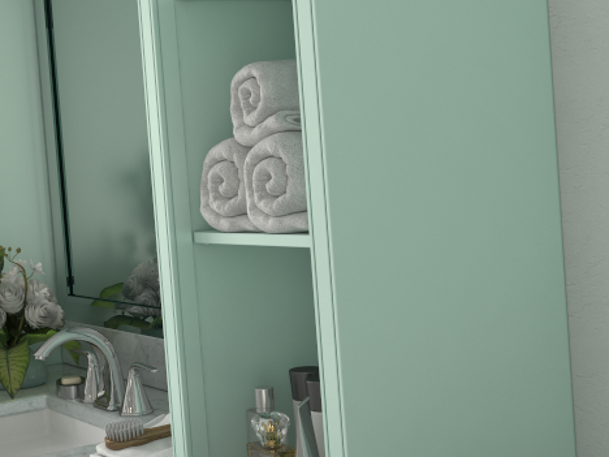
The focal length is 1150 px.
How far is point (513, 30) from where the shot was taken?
5.80 ft

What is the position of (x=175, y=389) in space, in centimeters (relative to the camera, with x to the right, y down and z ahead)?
(-22, 28, 197)

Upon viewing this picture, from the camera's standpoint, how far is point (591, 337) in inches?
71.1

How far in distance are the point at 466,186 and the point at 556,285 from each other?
24 centimetres

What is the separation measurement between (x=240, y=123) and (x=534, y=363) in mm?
583

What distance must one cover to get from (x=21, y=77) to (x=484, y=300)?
201 cm

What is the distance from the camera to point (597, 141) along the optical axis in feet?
5.77

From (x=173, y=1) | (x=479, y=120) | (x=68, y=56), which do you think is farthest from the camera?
(x=68, y=56)

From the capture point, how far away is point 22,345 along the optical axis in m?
2.95

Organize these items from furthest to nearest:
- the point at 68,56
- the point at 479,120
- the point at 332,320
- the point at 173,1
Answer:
1. the point at 68,56
2. the point at 173,1
3. the point at 479,120
4. the point at 332,320

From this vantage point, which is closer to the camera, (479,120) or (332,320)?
(332,320)

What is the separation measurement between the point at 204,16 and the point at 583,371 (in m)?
0.85

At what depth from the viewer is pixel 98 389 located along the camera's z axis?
2770 mm

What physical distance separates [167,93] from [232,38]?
0.55ft

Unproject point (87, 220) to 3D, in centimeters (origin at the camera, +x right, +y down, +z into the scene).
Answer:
(-61, -2, 321)

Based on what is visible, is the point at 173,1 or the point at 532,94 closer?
the point at 532,94

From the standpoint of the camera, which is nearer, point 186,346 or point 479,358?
point 479,358

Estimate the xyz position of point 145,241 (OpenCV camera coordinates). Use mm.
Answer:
(-410, 34, 2942)

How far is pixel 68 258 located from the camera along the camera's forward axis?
3348 millimetres

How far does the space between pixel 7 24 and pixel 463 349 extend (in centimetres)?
208

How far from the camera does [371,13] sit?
5.28 ft

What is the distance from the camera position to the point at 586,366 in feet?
5.97

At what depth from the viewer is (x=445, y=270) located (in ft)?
5.55
